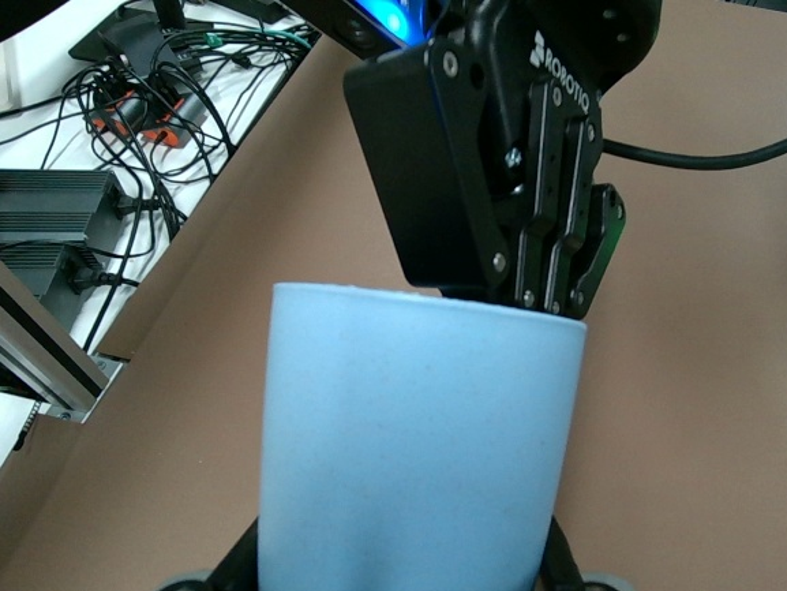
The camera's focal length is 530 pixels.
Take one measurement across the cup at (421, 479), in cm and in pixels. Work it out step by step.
True size ~ 6.5 cm
Opposite edges: (262, 466), (556, 491)
Size in pixels = sqrt((556 - 262)**2 + (491 - 466)**2) = 295 px
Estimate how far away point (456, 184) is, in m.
0.13
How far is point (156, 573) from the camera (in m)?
0.44
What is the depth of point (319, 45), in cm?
93.4
